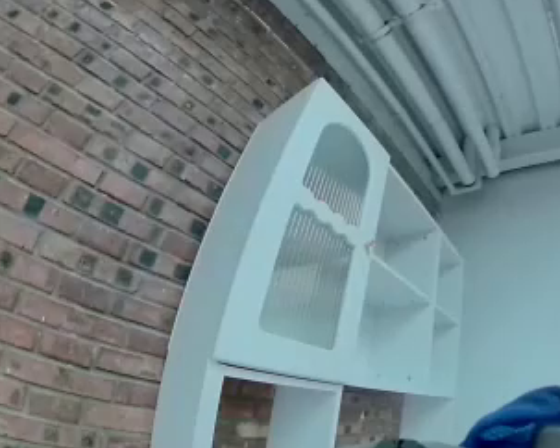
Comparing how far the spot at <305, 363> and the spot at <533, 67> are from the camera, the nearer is the spot at <305, 363>.
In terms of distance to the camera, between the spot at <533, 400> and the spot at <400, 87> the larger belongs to the spot at <400, 87>.
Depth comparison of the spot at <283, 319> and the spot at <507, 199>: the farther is the spot at <507, 199>.
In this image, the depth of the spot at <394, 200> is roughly 36 inches.
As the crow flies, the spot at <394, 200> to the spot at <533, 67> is 49 inches.
